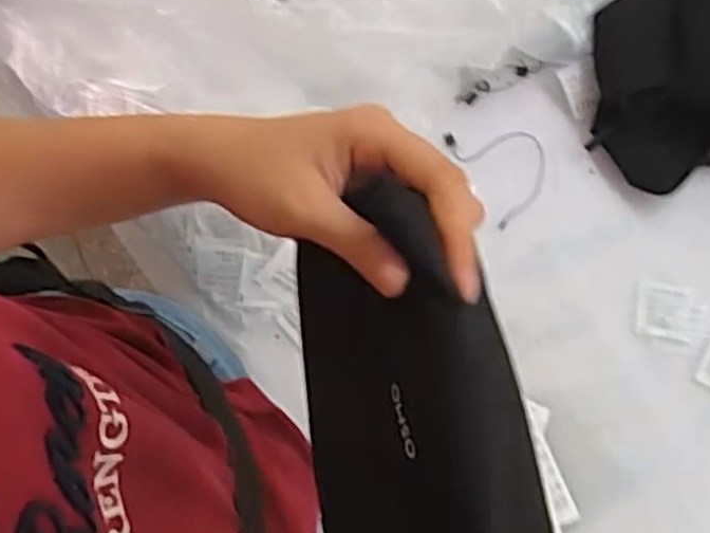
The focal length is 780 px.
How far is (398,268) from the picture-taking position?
277 millimetres

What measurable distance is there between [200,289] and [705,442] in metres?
0.374

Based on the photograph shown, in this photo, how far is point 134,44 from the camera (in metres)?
0.543

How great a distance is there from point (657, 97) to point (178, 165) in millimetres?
390

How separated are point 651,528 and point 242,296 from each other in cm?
32.5

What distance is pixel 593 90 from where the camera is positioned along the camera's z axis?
2.010 feet

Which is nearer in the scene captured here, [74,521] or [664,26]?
[74,521]

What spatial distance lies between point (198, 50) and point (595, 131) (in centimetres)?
29.9

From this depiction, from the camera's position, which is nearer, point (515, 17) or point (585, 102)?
point (515, 17)

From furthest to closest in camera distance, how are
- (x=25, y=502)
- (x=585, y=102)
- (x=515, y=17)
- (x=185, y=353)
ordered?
(x=585, y=102) > (x=515, y=17) > (x=185, y=353) > (x=25, y=502)

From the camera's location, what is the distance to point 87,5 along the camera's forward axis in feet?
1.765

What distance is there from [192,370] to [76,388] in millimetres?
165

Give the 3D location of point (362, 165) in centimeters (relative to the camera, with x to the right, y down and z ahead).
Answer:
(0.3, -4.0, 30.6)

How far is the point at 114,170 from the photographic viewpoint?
35.2 centimetres

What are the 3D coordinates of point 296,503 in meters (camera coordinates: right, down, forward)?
(-0.031, 0.127, 0.423)

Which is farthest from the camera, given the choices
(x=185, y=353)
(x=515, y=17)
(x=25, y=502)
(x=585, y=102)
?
(x=585, y=102)

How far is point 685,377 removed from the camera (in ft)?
1.834

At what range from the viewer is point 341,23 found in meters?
0.492

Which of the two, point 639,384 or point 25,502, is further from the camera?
point 639,384

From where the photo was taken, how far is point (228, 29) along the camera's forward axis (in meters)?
0.505

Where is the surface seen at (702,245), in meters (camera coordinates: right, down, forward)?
(0.259, -0.015, 0.582)

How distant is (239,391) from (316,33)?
229 millimetres

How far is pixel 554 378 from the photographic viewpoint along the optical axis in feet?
1.843
